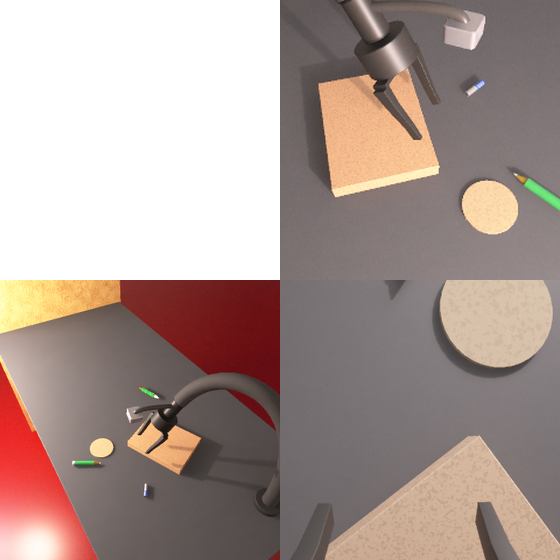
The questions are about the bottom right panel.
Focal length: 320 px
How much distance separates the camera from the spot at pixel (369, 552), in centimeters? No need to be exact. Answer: About 19 centimeters
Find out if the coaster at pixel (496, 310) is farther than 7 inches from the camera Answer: Yep
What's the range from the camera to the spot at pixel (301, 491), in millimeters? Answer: About 216 millimeters
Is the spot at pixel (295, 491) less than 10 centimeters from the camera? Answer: Nope
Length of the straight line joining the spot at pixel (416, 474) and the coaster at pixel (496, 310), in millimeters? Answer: About 134 millimeters
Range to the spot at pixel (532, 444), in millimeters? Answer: About 241 millimeters
